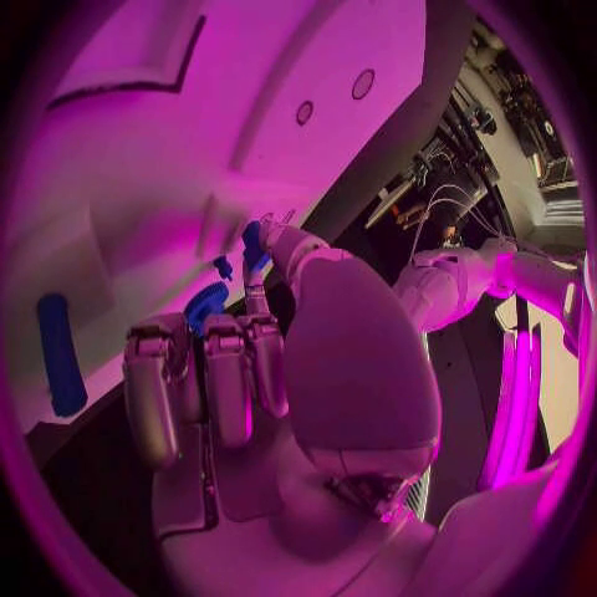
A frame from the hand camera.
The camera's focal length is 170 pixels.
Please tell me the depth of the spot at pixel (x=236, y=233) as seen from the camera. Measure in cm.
13.3
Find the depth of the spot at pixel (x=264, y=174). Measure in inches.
3.8
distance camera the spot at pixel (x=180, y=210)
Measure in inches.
3.0
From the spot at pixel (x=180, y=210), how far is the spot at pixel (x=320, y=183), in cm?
14.2
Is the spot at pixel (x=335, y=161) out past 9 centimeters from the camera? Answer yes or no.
yes
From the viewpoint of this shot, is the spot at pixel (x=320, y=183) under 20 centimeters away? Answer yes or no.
yes
